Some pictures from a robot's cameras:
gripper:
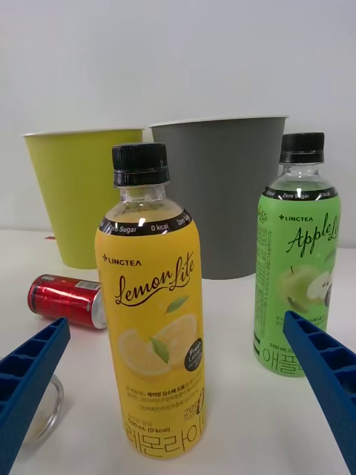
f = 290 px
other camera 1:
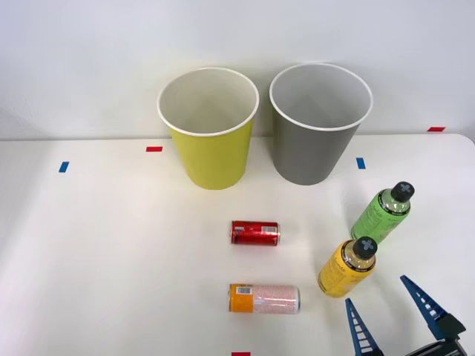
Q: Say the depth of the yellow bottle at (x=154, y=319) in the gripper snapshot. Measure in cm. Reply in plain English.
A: Measured from the camera, the yellow bottle at (x=154, y=319) in the gripper snapshot is 15.9 cm away.
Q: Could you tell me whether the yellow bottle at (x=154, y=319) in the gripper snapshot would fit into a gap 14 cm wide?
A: yes
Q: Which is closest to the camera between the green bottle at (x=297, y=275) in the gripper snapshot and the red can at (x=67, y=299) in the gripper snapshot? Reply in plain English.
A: Out of the green bottle at (x=297, y=275) in the gripper snapshot and the red can at (x=67, y=299) in the gripper snapshot, closest to the camera is the green bottle.
